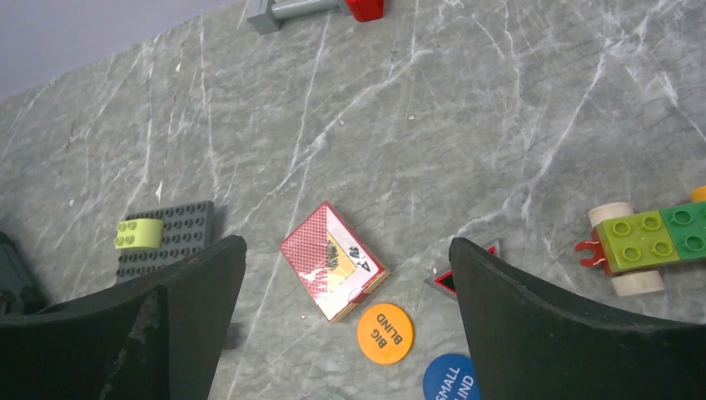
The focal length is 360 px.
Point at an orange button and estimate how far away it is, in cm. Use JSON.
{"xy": [385, 332], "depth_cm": 30.2}
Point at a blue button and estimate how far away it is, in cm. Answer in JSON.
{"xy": [450, 379], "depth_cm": 27.4}
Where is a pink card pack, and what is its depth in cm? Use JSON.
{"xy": [333, 261], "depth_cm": 32.0}
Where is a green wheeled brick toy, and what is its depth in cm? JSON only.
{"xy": [641, 242], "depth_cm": 22.1}
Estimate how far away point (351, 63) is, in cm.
41.0
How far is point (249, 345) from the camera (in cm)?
34.9
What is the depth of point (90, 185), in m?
0.52
